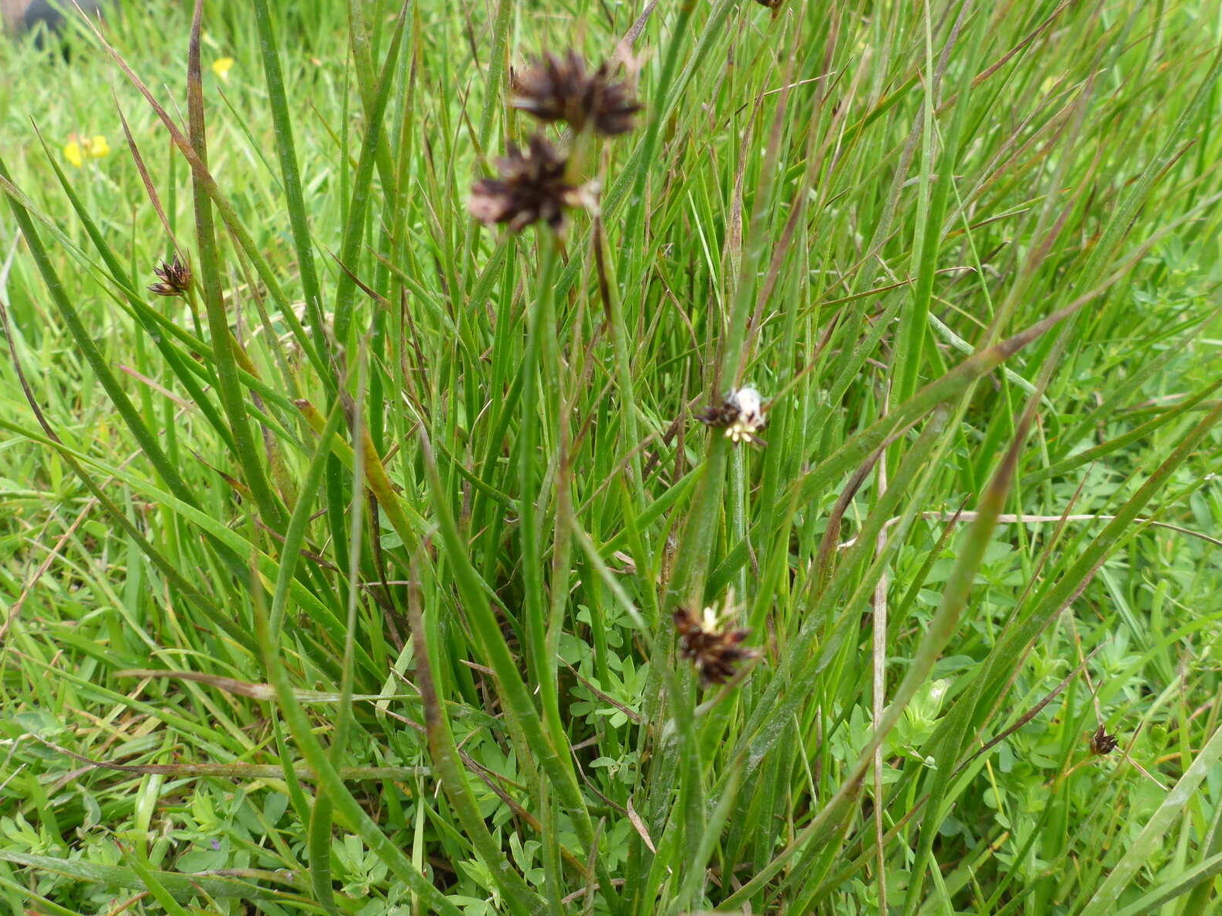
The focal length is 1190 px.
the flowering stem at pixel 532,483 vs point 584,106, which is further away
the flowering stem at pixel 532,483

point 9,555 vs point 110,194, which is further away
point 110,194

How far off is point 110,194 from the flowering stem at pixel 532,483? No need to be exact. Spell it out.
fifty-three centimetres

What is the distance between the camera and point 129,606? No need to be exact. Spell it out.
forty-seven centimetres

Distance of point 129,606 relative to point 9,555? No need to be exact. Spell it out.
seven centimetres

